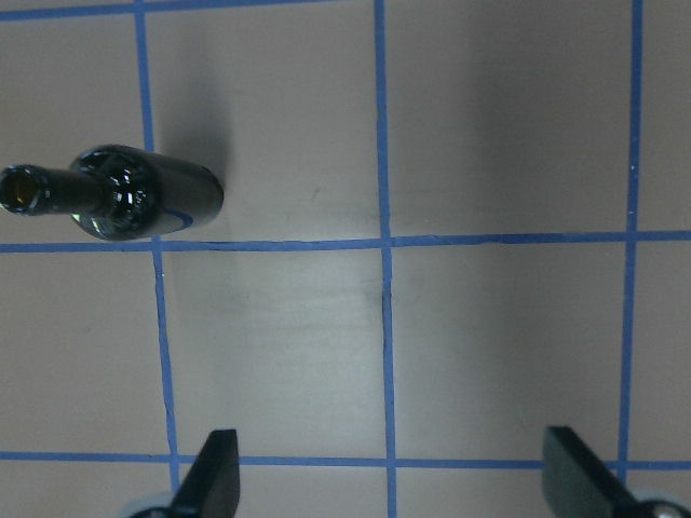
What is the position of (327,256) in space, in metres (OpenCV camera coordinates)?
(-0.023, -0.002, 0.515)

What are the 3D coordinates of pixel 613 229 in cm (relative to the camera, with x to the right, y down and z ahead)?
(25.9, -2.8, 49.1)

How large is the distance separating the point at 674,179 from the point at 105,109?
22.48 inches

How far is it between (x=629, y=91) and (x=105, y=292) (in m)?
0.569

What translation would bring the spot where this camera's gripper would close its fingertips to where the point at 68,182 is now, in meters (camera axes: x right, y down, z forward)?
(-0.180, -0.103, 0.138)

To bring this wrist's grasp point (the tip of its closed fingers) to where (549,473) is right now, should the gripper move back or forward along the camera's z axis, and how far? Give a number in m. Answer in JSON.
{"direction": "back", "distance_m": 0.018}

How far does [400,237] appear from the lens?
0.507 meters

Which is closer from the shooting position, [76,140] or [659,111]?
[659,111]

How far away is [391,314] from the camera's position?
51.8 centimetres

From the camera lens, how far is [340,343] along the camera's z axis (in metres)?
0.525

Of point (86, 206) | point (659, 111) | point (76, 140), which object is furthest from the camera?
point (76, 140)

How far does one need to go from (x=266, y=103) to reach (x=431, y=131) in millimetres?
167

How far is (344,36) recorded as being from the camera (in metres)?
0.486

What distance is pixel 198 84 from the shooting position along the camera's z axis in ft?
1.649

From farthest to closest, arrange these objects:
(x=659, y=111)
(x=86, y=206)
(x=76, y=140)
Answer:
(x=76, y=140) → (x=659, y=111) → (x=86, y=206)

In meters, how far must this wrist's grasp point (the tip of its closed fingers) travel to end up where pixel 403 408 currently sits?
0.385

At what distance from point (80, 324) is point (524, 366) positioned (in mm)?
476

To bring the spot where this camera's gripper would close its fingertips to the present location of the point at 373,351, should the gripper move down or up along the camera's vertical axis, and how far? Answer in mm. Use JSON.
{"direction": "down", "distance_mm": 39}

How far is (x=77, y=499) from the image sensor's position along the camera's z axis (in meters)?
0.572

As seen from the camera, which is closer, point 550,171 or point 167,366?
point 550,171

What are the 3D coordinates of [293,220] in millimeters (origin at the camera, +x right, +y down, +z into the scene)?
(-59, -38, 513)

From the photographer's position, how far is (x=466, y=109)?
19.16 inches

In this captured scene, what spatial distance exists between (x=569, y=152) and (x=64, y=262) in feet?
1.753

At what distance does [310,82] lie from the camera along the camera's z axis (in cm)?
49.4

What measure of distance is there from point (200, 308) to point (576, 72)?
0.443m

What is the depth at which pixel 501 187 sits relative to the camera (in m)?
0.494
